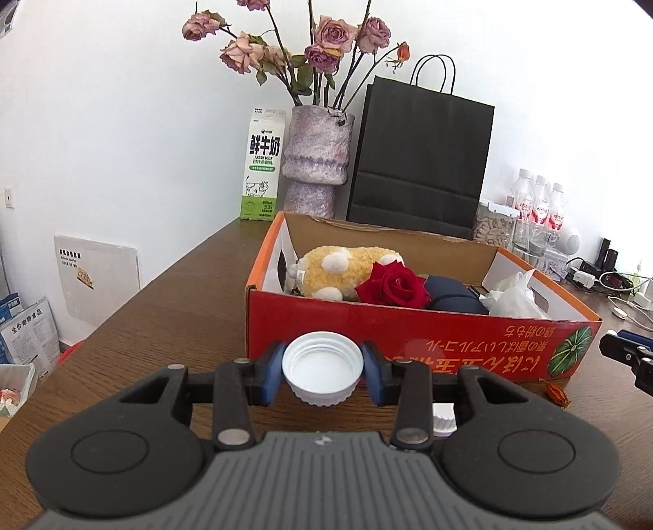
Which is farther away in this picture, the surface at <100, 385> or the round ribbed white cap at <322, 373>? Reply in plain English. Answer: The surface at <100, 385> is more distant.
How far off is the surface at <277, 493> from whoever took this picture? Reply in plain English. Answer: Depth: 0.042 m.
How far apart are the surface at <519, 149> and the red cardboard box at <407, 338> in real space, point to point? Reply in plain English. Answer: I get 0.685 m.
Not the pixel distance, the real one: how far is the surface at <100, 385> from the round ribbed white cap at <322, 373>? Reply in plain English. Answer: I'd say 0.162 m.
